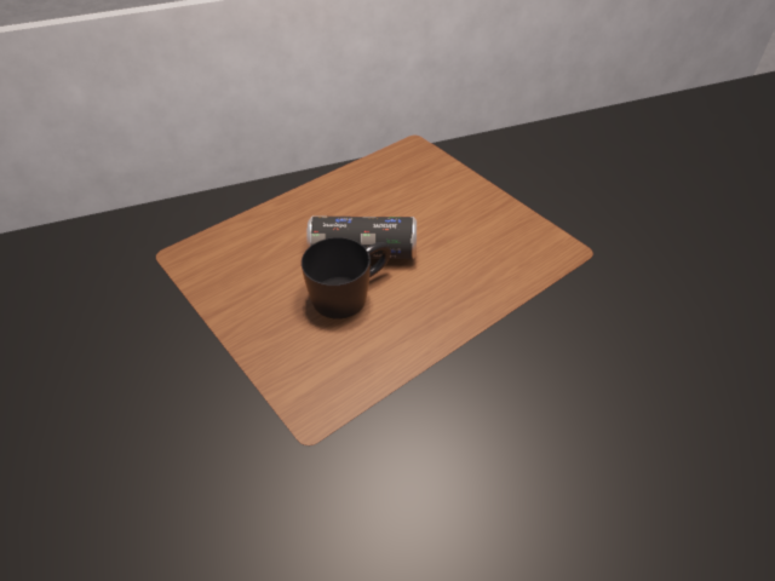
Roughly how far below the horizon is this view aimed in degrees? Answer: 47
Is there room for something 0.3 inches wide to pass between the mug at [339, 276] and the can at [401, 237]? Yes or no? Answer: No.
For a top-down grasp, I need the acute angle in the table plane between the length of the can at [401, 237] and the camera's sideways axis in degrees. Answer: 1
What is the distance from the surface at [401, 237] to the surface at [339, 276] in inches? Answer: 3.5
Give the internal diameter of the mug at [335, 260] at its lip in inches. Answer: 3.0
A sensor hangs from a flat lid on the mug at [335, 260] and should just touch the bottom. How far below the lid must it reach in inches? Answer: 2.3
